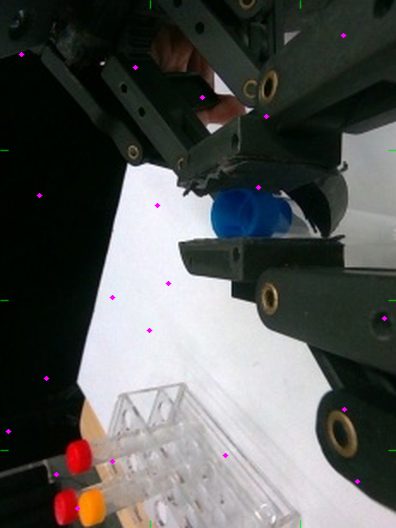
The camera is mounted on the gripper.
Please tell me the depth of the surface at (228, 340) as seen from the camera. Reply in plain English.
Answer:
Around 33.4 cm.
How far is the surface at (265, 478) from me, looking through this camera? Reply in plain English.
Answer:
Somewhere near 29.5 cm.
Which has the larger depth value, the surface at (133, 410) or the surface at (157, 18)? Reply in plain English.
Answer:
The surface at (133, 410) is further away.
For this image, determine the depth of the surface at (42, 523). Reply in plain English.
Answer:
Roughly 209.2 cm from the viewpoint.
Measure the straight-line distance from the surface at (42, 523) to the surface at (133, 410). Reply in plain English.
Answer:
Just about 234.0 cm.
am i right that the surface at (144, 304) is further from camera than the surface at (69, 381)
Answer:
no
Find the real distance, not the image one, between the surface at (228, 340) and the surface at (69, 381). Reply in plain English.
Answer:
I'd say 125.6 cm.
